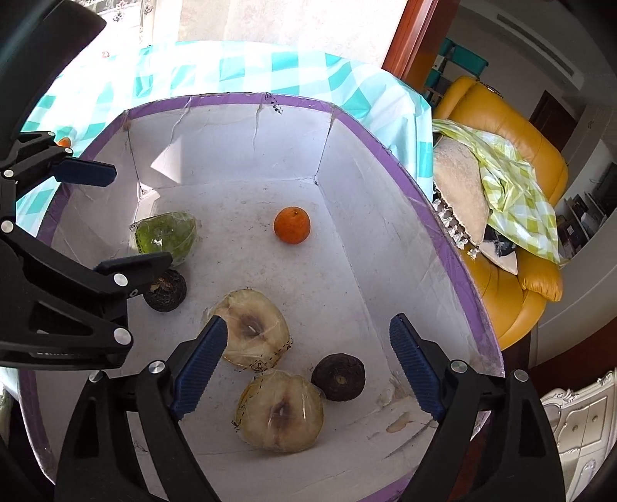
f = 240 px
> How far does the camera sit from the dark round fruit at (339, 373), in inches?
6.4 in
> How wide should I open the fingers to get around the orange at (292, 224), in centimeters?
3.7 cm
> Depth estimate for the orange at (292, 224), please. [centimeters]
22.8 cm
